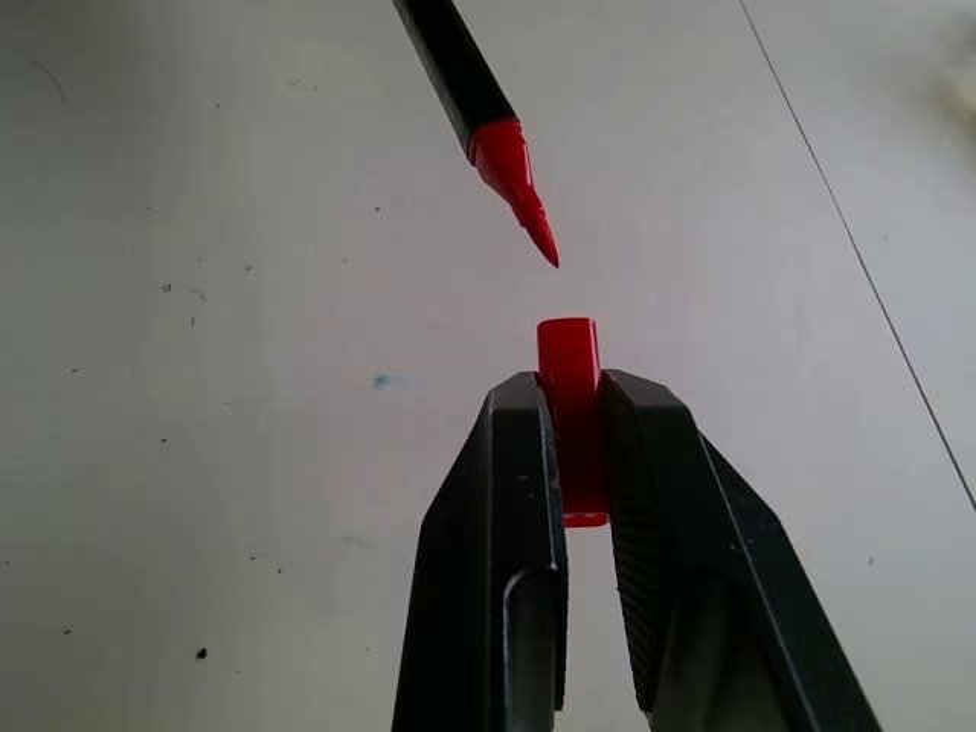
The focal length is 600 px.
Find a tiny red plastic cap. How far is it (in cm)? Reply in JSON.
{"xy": [571, 372], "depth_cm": 9.4}
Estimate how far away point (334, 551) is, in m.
0.147
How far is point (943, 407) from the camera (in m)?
0.213
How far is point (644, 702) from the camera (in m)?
0.071
